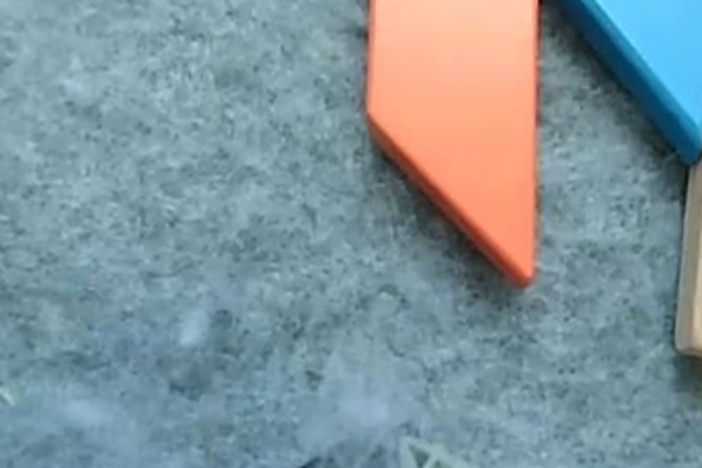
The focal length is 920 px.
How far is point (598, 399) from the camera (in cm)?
13.9
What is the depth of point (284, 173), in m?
0.142
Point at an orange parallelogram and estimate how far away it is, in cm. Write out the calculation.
Position in the image: (452, 27)
Endpoints: (370, 53), (536, 53)
Apparent size = 536 - 370 = 166 px
Real size ≈ 2.4 cm
Depth = focal length · real size / apparent size = 920 · 2.4 / 166 = 13.3 cm
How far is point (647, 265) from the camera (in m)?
0.142
